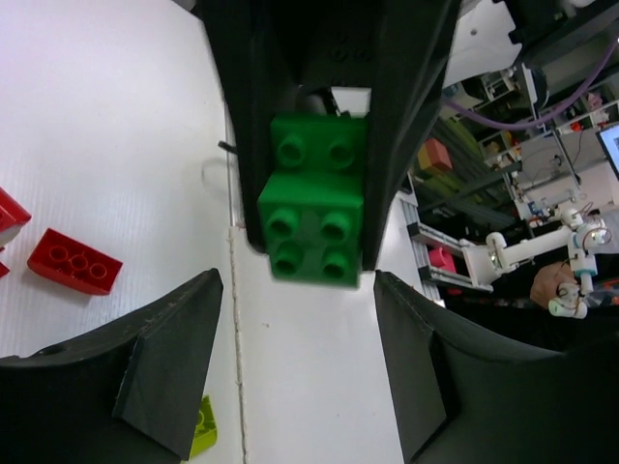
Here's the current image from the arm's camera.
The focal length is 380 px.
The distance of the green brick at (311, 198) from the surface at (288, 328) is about 38.9 centimetres.
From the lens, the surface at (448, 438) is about 7.3 centimetres away.
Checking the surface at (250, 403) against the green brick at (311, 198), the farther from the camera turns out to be the surface at (250, 403).
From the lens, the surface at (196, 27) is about 56.6 centimetres away.
